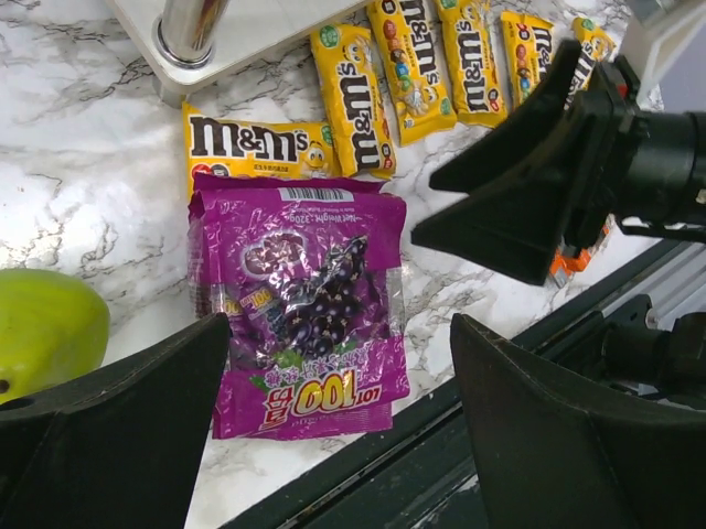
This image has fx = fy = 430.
The camera defines the axes x right, y down, z forward. What's the position of the packet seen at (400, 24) relative to it in inches?
(1.4, -7.8, 13.6)
